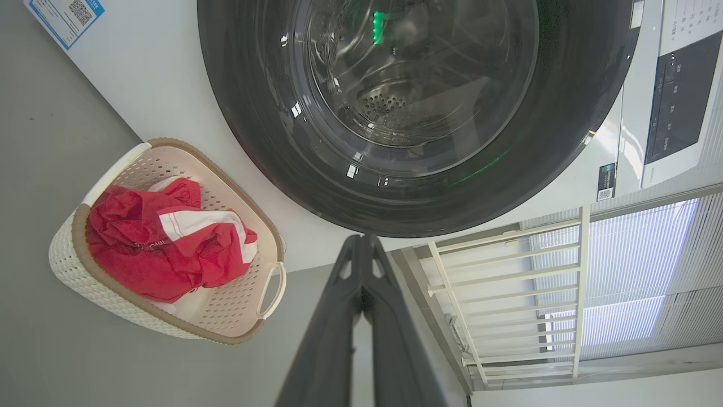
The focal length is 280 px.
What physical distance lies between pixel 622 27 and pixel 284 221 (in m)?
0.542

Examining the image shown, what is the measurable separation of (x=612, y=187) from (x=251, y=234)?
695 mm

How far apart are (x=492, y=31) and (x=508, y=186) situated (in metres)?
0.213

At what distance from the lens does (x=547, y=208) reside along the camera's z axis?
1.691 ft

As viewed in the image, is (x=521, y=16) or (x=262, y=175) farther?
(x=262, y=175)

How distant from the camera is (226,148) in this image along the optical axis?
0.480 metres

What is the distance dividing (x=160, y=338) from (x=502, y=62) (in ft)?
2.098

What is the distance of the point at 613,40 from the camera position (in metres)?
0.274

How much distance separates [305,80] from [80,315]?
1.417ft

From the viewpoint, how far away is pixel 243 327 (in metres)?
0.476

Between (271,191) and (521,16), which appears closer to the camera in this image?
(521,16)

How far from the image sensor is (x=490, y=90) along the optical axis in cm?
38.5

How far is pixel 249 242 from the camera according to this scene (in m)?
0.532

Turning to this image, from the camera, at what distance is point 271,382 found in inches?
23.82

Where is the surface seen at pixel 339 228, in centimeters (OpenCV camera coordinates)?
(-4.0, 2.6, 50.9)

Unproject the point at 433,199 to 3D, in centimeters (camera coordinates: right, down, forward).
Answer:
(12.2, -2.5, 46.3)

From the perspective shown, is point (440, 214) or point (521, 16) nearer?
point (521, 16)

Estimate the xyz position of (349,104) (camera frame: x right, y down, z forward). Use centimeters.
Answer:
(-1.9, -17.7, 44.2)

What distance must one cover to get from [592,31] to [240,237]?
58.3cm

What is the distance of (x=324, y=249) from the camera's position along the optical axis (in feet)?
1.802

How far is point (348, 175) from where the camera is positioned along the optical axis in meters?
0.474
